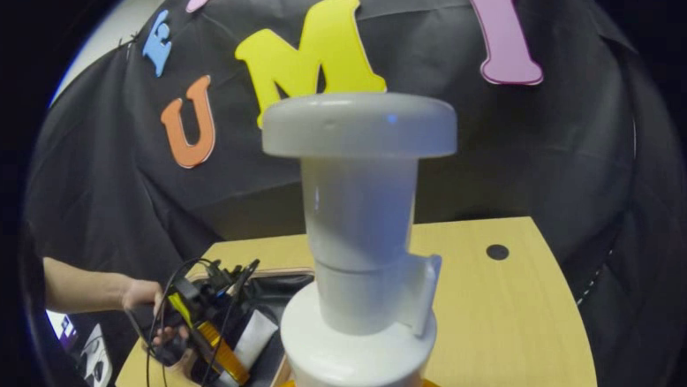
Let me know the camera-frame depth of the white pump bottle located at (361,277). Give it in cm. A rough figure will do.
around 6 cm

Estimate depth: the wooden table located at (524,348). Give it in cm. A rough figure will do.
around 35 cm

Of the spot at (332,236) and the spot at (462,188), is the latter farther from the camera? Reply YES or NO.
YES

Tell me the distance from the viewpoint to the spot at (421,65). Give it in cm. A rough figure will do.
around 58 cm

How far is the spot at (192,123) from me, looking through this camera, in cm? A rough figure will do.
around 85 cm

